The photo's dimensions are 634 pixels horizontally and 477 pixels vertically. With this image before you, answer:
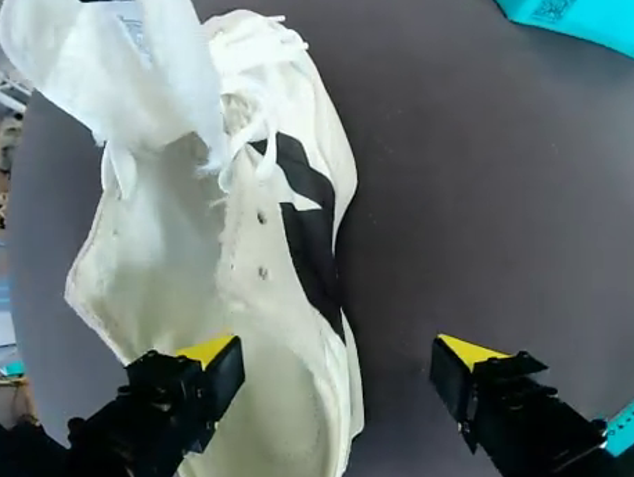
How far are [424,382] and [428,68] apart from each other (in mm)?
220

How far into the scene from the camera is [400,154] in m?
0.175

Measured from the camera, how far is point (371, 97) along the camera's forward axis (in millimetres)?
181

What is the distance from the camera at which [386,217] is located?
17.3 centimetres

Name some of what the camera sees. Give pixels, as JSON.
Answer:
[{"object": "tongue", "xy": [111, 15]}]

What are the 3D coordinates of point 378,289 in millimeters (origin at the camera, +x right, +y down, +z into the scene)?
(37, 30, 169)

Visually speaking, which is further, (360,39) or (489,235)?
(360,39)

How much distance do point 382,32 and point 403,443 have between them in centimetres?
30.6

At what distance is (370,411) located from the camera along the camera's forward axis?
16.3 centimetres

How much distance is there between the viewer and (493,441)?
0.179ft

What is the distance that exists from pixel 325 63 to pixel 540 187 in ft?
0.598

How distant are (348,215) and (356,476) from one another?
0.188 m

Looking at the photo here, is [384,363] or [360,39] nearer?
[384,363]

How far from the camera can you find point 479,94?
6.79 inches

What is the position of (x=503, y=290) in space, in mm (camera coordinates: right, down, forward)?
(120, 35, 160)

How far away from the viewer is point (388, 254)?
6.72 inches

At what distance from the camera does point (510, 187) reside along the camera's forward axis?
0.165m
